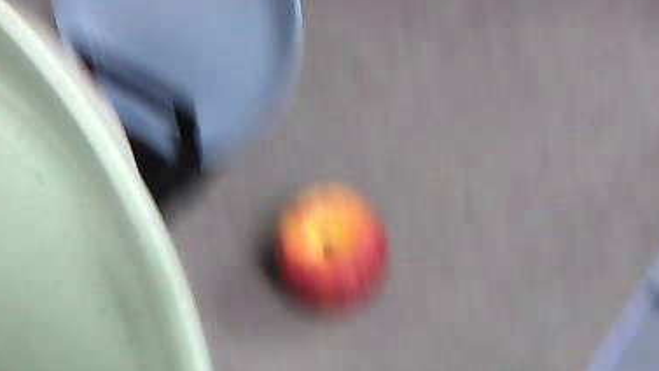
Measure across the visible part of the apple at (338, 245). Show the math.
Real span ≈ 6.9 cm
Edges: (277, 245), (387, 245)
Apparent span = 387 - 277 = 110 px
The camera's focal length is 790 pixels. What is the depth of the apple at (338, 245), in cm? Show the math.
Distance = focal length × real span / apparent span = 790 × 6.9 / 110 = 49.6 cm
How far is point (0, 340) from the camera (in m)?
0.163
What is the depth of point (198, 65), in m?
0.547
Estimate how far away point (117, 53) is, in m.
0.572
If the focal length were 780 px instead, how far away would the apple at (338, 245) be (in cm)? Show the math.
Distance = focal length × real span / apparent span = 780 × 6.9 / 110 = 48.9 cm
